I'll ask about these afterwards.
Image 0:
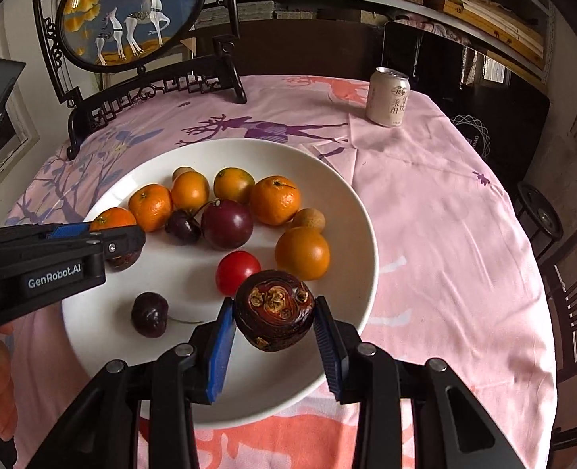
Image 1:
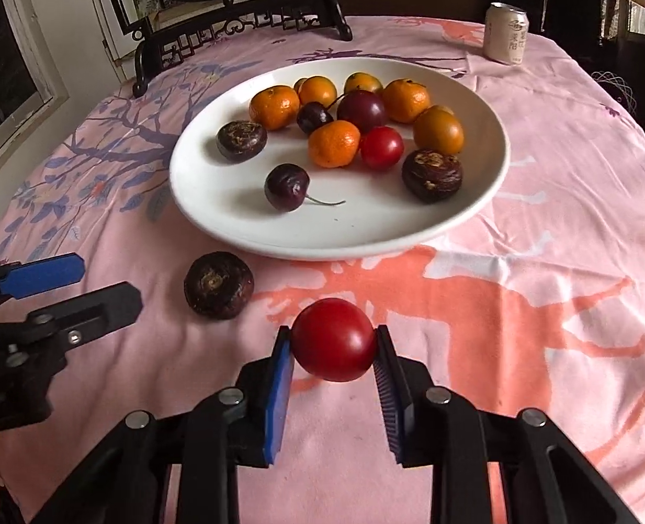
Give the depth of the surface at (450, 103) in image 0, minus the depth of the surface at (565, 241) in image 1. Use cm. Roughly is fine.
149 centimeters
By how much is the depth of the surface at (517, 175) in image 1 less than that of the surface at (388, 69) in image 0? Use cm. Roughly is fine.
10 centimeters
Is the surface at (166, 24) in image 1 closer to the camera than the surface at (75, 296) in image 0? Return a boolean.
false
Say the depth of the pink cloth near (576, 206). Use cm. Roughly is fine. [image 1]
18 centimeters
